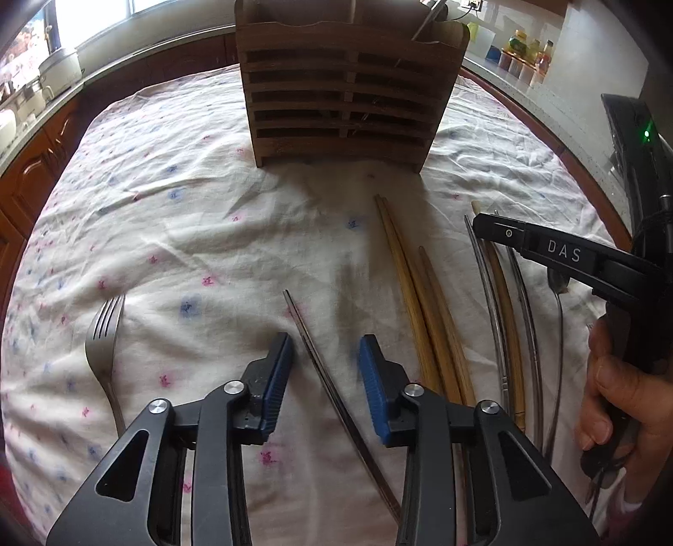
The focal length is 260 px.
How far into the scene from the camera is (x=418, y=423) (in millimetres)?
61

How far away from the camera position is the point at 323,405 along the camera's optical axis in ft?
0.362

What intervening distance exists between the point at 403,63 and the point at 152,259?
20.7 cm

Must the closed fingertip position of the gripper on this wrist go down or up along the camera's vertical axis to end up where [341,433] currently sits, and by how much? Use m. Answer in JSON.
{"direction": "down", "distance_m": 0.038}

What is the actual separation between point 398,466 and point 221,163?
0.238 m

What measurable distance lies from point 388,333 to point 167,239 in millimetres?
150

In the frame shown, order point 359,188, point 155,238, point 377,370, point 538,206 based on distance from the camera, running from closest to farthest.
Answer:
1. point 377,370
2. point 155,238
3. point 359,188
4. point 538,206

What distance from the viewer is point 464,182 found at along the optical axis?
0.201m

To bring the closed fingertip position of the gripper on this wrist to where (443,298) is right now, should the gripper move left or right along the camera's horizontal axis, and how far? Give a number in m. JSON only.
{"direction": "right", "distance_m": 0.071}

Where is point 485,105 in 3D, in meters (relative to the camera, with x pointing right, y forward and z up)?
(0.301, 0.335, 0.317)

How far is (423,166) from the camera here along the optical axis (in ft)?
0.677

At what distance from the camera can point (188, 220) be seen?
0.520ft

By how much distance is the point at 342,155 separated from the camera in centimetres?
19.7

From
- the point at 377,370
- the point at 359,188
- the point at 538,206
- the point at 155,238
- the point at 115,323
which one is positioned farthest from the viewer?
the point at 538,206

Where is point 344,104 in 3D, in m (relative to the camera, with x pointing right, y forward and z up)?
(0.014, 0.150, 0.117)

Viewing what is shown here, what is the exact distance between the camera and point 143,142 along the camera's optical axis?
0.705ft

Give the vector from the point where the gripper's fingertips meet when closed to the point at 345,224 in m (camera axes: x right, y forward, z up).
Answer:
(0.014, 0.032, 0.067)

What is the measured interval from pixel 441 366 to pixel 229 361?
10.9 centimetres

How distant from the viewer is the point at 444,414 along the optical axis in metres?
0.063

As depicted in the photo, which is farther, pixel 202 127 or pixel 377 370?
pixel 202 127

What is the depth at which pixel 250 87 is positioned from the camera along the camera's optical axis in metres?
0.133

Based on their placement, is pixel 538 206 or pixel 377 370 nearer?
pixel 377 370

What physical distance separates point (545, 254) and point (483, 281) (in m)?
0.049

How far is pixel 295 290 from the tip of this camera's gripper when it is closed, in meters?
0.032

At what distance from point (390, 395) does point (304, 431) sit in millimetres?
54

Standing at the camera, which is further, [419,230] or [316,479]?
[419,230]

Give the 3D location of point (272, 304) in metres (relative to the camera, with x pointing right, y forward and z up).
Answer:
(-0.027, 0.134, -0.015)
